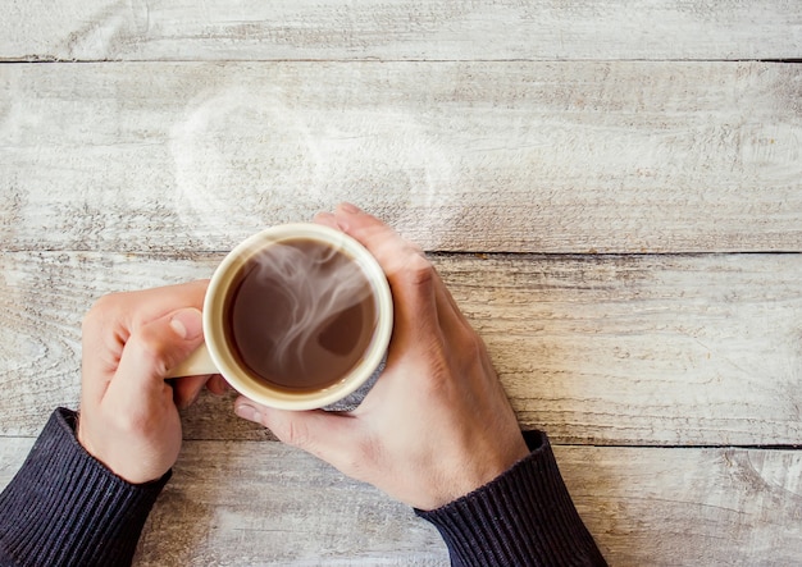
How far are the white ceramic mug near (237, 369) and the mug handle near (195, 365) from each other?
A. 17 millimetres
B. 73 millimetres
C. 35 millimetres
C.
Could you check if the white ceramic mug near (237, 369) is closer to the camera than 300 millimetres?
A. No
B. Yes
A.
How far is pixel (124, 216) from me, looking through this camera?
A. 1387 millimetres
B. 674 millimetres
B.
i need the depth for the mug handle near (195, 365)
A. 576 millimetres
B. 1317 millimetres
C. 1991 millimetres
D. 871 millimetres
A.
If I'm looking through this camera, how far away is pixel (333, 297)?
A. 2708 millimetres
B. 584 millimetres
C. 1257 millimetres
B.
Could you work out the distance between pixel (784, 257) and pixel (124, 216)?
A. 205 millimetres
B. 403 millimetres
B.
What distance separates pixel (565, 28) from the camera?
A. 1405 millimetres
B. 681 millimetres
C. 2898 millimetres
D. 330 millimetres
B.
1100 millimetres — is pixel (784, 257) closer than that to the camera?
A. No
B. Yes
B.
